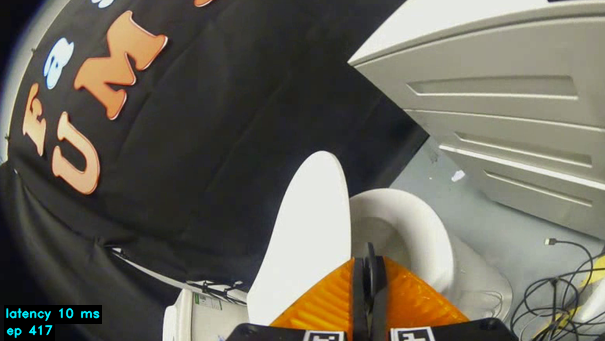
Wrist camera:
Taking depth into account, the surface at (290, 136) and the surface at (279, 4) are twenty-eight inches apart.
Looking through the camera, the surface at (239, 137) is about forty-four inches away.
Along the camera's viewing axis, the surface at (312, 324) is three inches out.
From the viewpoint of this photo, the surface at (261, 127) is forty-four inches away.
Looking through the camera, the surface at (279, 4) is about thirty-four inches away.
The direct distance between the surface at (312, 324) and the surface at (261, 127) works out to forty-three inches.
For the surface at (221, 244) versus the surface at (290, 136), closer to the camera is the surface at (290, 136).
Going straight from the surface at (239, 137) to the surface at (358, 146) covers twenty-five inches.
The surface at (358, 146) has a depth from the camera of fifty-two inches.
